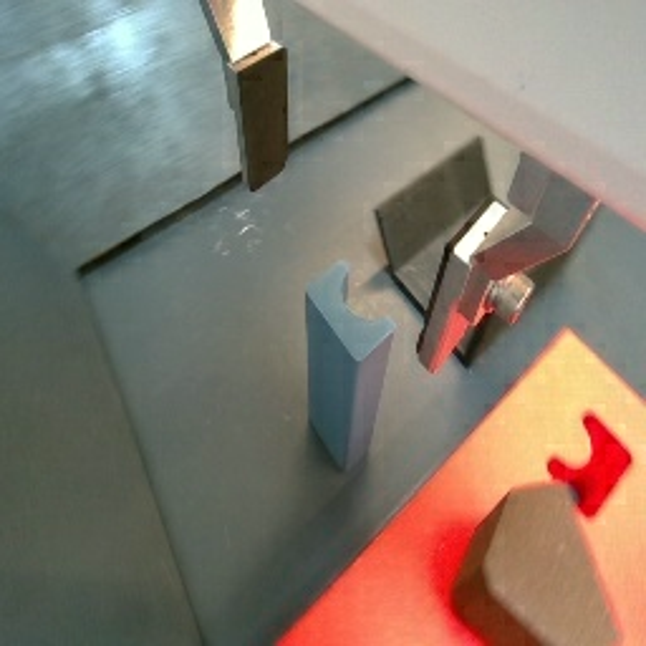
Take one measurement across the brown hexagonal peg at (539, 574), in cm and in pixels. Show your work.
Physical size ≈ 5.1 cm
Opposite edges: (455, 602), (592, 557)
Size in pixels = sqrt((592 - 455)^2 + (602 - 557)^2) = 144 px
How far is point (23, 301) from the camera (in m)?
0.253
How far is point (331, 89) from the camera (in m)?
0.391
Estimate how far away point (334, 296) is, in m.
0.180
